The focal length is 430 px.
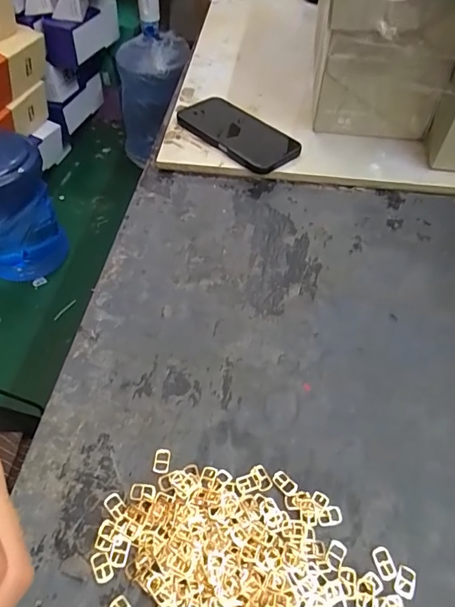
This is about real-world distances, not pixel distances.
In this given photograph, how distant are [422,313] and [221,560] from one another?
0.284 metres

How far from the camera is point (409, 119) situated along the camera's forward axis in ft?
1.827

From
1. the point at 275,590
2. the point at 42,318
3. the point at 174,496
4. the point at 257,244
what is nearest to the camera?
the point at 275,590

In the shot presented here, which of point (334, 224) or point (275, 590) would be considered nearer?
point (275, 590)

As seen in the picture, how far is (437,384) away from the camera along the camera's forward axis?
38.1 centimetres

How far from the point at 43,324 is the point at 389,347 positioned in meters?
1.078

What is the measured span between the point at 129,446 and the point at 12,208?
3.369 feet

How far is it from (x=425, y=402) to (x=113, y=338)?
0.907 feet

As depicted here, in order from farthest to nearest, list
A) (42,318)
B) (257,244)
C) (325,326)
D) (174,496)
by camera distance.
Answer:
(42,318)
(257,244)
(325,326)
(174,496)

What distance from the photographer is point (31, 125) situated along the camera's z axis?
143.0 cm

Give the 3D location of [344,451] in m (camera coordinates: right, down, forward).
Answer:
(0.092, 0.117, 0.346)

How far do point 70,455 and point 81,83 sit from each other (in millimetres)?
1647

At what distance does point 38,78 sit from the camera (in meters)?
1.436

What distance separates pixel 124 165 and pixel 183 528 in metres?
1.671

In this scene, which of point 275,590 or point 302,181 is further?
point 302,181

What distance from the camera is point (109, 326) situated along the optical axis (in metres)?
0.403

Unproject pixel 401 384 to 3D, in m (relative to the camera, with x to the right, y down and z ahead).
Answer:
(0.149, 0.069, 0.378)

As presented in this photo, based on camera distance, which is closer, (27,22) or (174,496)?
(174,496)

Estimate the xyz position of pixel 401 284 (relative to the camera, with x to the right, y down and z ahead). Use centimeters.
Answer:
(17.5, -1.9, 44.5)

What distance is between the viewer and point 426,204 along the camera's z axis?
524mm

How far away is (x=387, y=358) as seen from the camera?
15.38 inches

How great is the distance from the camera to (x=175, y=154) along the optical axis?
55.8cm

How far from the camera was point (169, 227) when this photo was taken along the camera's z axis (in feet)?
1.617
